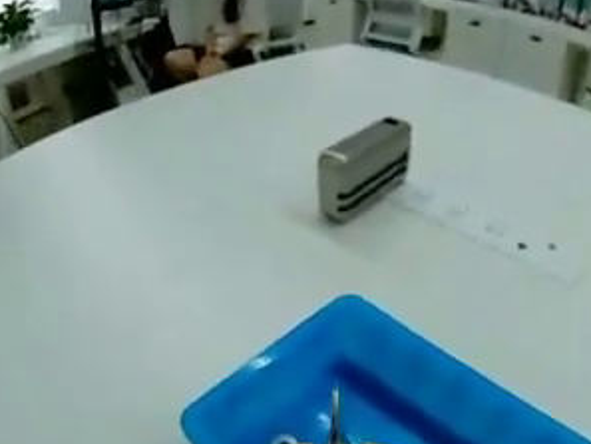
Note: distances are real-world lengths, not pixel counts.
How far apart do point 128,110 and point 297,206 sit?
438 millimetres

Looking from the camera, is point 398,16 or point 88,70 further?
point 398,16

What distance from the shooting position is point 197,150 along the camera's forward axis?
0.52m

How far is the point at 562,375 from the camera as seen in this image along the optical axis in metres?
0.23

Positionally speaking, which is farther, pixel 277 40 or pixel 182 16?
pixel 182 16

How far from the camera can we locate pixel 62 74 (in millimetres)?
2216

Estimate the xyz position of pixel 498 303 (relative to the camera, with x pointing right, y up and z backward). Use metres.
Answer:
(0.152, -0.061, -0.288)

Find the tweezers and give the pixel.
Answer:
[333,431]

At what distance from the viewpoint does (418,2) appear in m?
2.34

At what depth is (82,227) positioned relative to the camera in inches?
15.35

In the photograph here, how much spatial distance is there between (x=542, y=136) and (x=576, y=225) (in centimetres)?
24.4

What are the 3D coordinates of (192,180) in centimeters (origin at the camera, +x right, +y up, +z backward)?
(-11.4, 4.6, -45.5)

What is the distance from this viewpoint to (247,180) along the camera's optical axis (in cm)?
44.8

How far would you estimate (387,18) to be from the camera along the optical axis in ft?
8.40

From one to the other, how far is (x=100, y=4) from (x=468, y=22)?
1.98 m

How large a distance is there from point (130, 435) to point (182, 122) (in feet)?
1.58

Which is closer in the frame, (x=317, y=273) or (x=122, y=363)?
(x=122, y=363)

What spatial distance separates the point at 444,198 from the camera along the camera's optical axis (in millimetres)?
408
